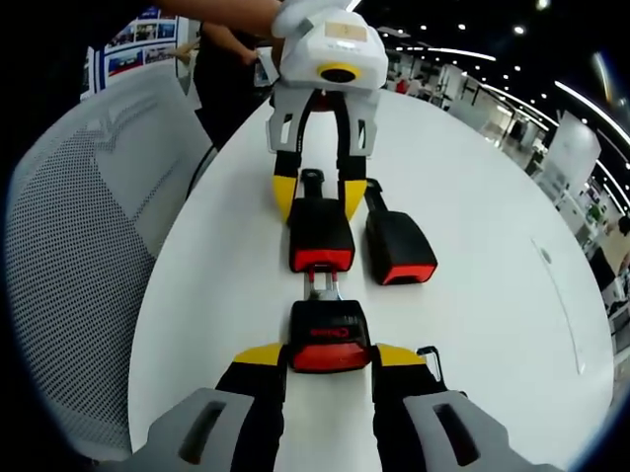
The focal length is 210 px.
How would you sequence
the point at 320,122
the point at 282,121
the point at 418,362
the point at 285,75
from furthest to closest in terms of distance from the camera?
the point at 320,122 → the point at 282,121 → the point at 285,75 → the point at 418,362

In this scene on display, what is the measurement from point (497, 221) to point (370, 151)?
280mm

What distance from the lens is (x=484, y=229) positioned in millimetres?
243

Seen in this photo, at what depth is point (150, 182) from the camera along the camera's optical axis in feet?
0.690

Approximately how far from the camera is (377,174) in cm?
29.6

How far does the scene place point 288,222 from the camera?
20.7cm

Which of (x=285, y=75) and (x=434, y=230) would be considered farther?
(x=434, y=230)

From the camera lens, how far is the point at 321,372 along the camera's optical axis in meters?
0.118

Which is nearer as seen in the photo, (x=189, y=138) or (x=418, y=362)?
(x=418, y=362)

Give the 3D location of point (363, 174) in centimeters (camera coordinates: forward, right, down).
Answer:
(19.3, 4.7, -6.0)

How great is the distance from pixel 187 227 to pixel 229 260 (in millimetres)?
73

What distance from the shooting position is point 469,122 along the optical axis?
0.983 m

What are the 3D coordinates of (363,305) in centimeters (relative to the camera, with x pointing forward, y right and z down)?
(15.8, 3.9, 5.6)

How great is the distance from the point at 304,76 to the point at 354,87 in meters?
0.046

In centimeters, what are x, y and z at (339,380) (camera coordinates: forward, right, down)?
(11.8, 1.6, 9.9)

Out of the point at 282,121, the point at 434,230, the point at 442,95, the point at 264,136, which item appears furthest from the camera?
the point at 442,95

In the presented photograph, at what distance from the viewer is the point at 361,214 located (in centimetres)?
23.0

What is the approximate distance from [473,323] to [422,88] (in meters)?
5.121

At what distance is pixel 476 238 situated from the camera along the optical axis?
0.227 meters

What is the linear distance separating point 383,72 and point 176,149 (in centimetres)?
29.1

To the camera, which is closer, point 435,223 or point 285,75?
point 285,75

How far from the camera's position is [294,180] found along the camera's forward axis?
0.607ft
